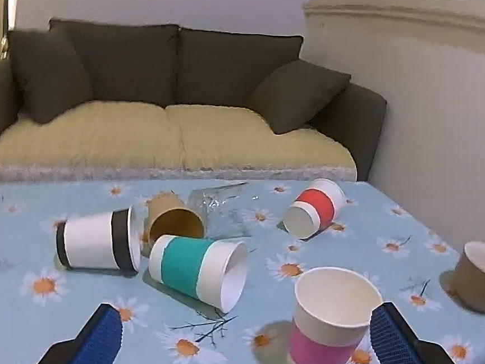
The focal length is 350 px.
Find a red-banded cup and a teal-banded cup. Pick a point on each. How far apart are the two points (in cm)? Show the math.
Red-banded cup: at (314, 208), depth ≈ 50.2 cm
Teal-banded cup: at (199, 271), depth ≈ 33.4 cm
Offset in the image plane ≈ 15.8 cm
Depth offset = 50.2 - 33.4 = 16.8 cm
Total distance = √(offset in the image plane² + depth offset²) = √(15.8² + 16.8²) = 23.1 cm
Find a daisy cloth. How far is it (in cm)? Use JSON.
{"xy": [22, 289], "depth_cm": 32.2}
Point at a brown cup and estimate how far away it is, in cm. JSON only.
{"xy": [174, 219], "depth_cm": 41.2}
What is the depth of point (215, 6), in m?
1.372
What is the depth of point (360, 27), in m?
1.165
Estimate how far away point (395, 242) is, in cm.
55.4
